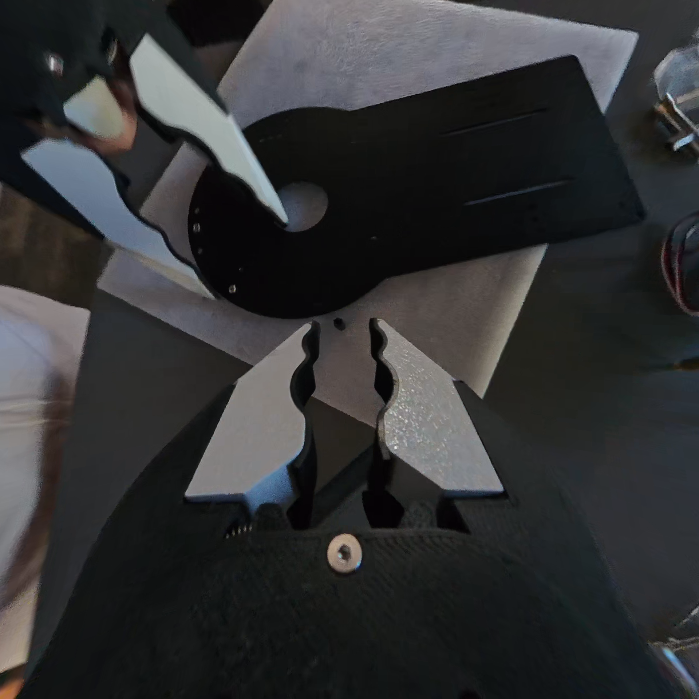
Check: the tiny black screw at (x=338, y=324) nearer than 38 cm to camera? yes
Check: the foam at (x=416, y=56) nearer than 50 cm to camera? yes
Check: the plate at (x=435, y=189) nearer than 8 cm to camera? no
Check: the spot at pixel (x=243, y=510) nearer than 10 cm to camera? yes
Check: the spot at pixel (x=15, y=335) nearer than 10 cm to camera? no
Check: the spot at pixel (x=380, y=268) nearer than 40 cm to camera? yes
